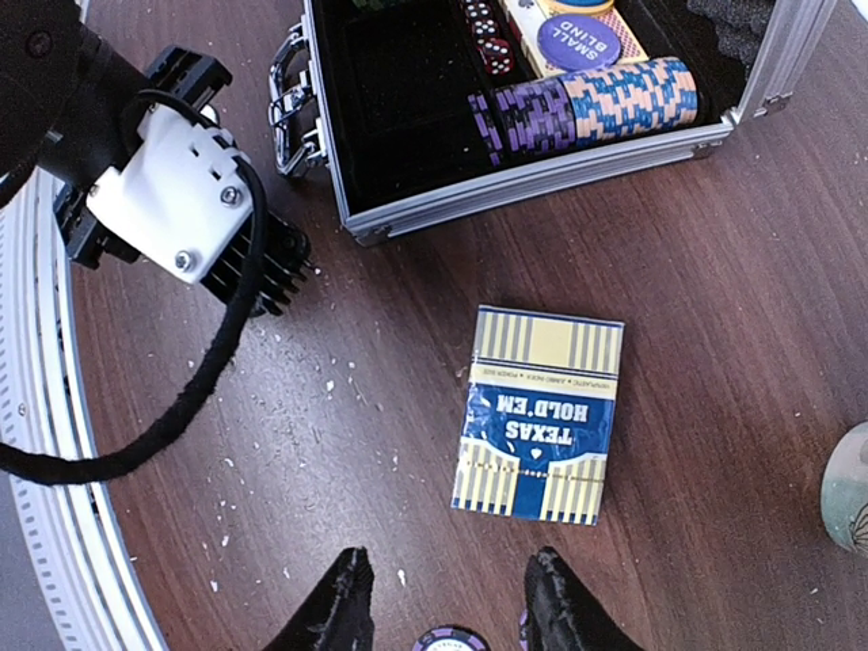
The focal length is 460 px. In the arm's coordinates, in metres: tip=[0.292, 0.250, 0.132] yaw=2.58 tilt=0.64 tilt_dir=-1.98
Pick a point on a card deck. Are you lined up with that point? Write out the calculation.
Card deck: at (539, 415)
Where the gripper would land if lowered vertically: (474, 499)
Gap right in the picture ~ 0.028 m
Gap up in the picture ~ 0.036 m
Picture right, in the arm's axes = (cos(yaw), sin(yaw)) = (cos(2.58), sin(2.58)) = (-0.846, 0.533)
Picture up, in the arm's axes = (-sin(yaw), cos(yaw)) = (-0.533, -0.846)
Move = gap right * picture right + gap up * picture up = 0.028 * (-0.846, 0.533) + 0.036 * (-0.533, -0.846) = (-0.043, -0.016) m
Goal = tip + move = (0.292, 0.250) + (-0.043, -0.016) = (0.249, 0.234) m
Length of the move = sqrt((-0.043)**2 + (-0.016)**2) = 0.046 m
Lined up (within 0.02 m)? 0.046 >= 0.02, so no
